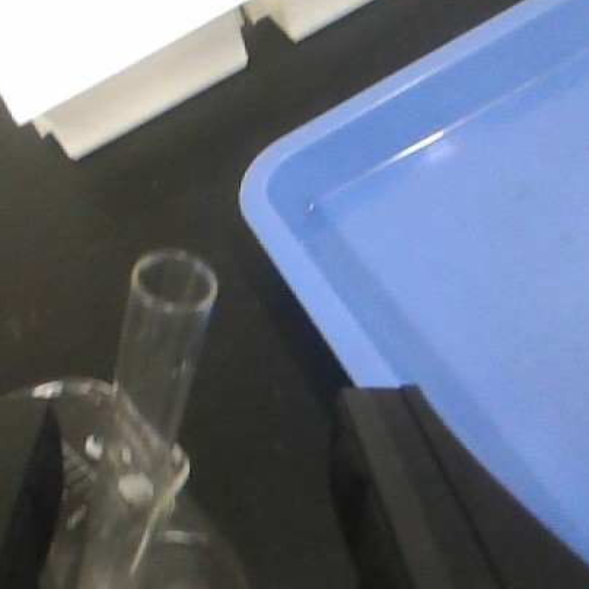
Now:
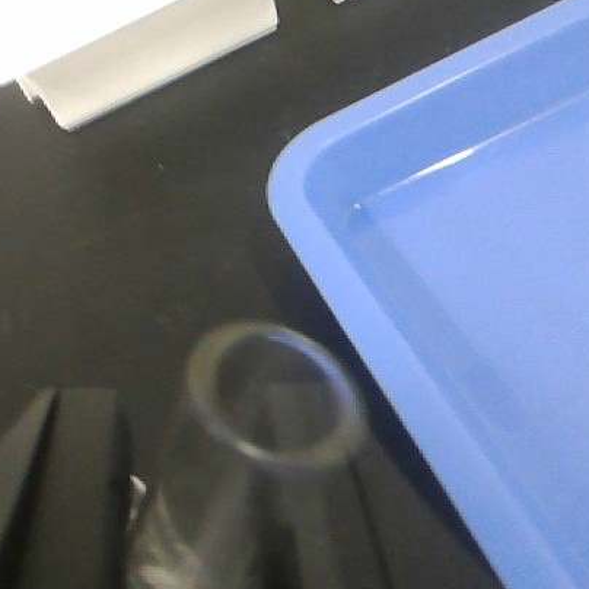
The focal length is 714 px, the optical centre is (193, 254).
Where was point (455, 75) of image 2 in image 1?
[383, 98]
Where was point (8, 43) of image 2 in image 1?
[25, 89]
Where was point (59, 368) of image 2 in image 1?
[78, 349]
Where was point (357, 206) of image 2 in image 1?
[313, 205]
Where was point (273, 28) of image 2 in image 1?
[243, 65]
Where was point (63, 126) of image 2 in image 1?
[71, 155]
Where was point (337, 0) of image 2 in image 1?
[295, 40]
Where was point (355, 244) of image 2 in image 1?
[311, 236]
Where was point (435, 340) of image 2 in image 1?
[371, 304]
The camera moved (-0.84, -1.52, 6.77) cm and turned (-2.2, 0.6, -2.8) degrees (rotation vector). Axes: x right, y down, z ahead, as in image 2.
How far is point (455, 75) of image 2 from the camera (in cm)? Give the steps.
Match in image 1: (383, 98)
Lens distortion: small
Without the rotation = (383, 98) rotated by (2.2, -0.6, 2.8) degrees = (385, 79)
Parallax in x = 385 - 455 = -70 px
Pixels from centre = 385 - 193 = 192 px
Depth = (focal length * move right - pixels from centre * move ahead) / parallax = (714 * (-0.84) - 192 * 6.77) / (-70) = (-599.76 - 1299.84) / (-70) = -1899.6 / (-70) = 27.1 cm
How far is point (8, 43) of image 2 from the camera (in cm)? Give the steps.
Match in image 1: (25, 89)
Lens distortion: small
Without the rotation = (25, 89) rotated by (2.2, -0.6, 2.8) degrees = (24, 51)
Parallax in x = 24 - 8 = 16 px
Pixels from centre = 24 - 193 = -169 px
Depth = (focal length * move right - pixels from centre * move ahead) / parallax = (714 * (-0.84) - (-169) * 6.77) / 16 = (-599.76 - (-1144.13)) / 16 = 544.37 / 16 = 34.0 cm
